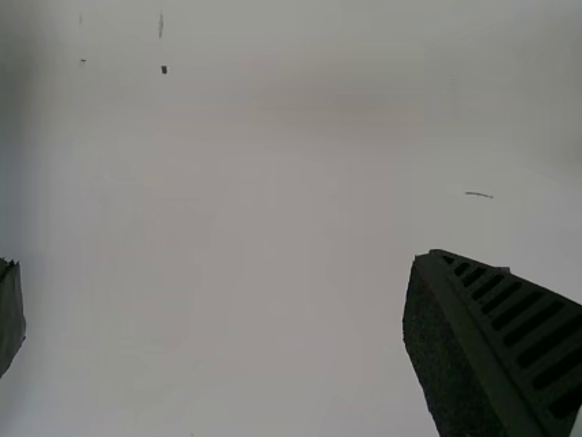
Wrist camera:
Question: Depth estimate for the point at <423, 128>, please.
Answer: 42.1 centimetres

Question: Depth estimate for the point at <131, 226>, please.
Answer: 35.9 centimetres

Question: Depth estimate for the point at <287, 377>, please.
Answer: 36.2 centimetres

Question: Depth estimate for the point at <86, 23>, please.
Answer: 38.0 centimetres

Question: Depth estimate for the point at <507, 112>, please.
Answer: 44.0 centimetres

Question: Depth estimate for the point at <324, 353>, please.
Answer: 37.1 centimetres

